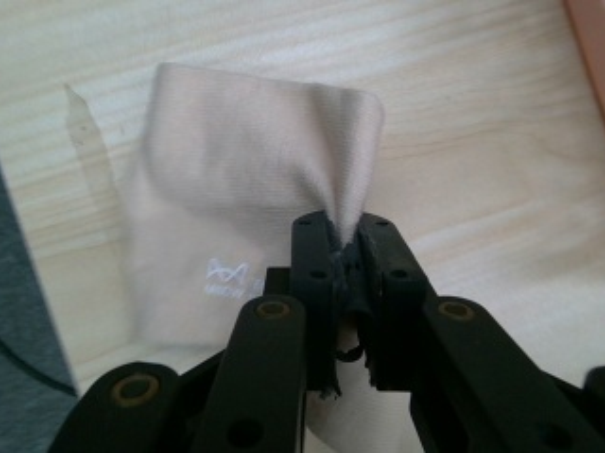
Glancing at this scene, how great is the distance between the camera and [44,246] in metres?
0.14

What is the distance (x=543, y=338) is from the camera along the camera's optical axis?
5.91 inches

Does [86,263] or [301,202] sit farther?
[86,263]

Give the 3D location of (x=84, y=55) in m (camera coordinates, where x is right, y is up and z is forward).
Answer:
(-0.076, 0.059, 0.141)

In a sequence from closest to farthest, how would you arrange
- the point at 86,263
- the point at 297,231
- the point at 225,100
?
the point at 297,231
the point at 225,100
the point at 86,263

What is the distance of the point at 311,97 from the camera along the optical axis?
4.77 inches

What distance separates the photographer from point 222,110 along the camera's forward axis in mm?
120

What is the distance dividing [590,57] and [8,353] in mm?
940

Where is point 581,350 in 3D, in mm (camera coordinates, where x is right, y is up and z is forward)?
(104, -46, 151)

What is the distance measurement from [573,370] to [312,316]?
5.00 inches

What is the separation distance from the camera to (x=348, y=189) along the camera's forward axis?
107 mm

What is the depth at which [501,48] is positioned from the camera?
0.15 m

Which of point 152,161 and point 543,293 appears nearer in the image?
point 152,161

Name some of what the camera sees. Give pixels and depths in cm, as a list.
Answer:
- small white logo [225, 274]: 12.4 cm

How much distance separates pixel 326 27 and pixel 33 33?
10.1 cm

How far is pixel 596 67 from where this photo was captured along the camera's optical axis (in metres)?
0.14

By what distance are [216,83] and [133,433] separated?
0.325 feet

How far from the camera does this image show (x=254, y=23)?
14.4 centimetres
